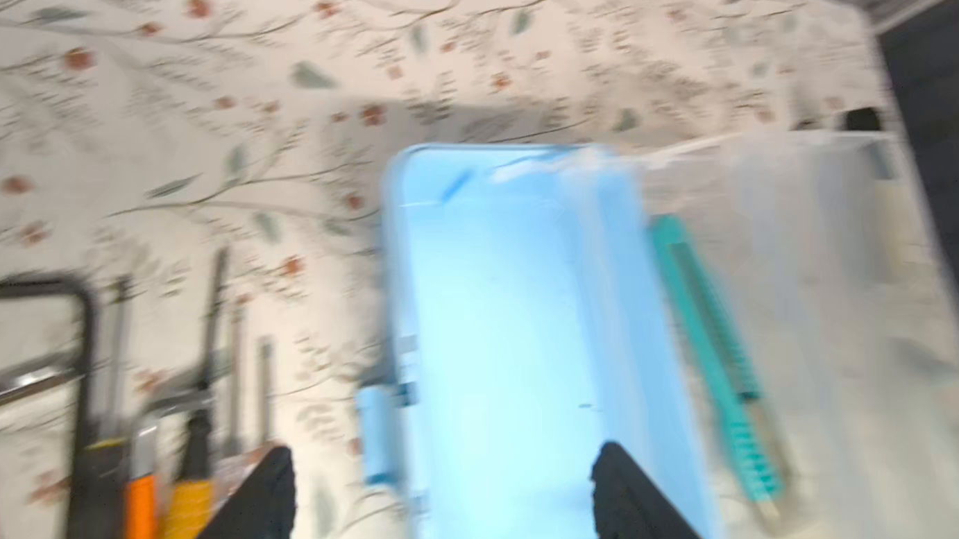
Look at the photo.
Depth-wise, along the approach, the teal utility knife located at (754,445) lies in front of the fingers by 10.0 centimetres.
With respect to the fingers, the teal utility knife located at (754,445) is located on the right.
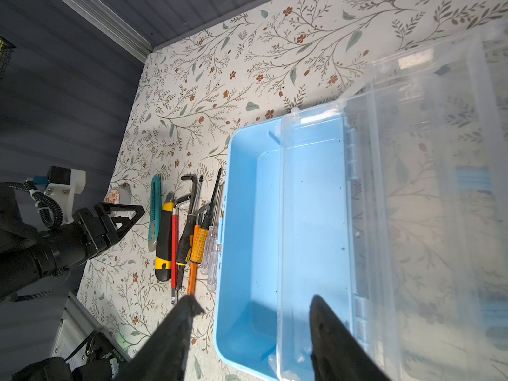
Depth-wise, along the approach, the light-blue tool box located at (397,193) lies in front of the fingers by 15.0 centimetres.
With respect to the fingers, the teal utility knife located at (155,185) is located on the left.
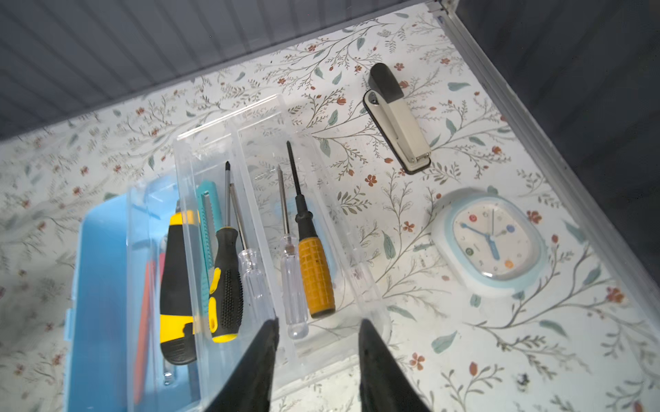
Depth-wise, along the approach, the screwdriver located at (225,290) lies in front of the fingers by 6.8 centimetres.
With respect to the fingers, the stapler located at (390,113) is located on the right.
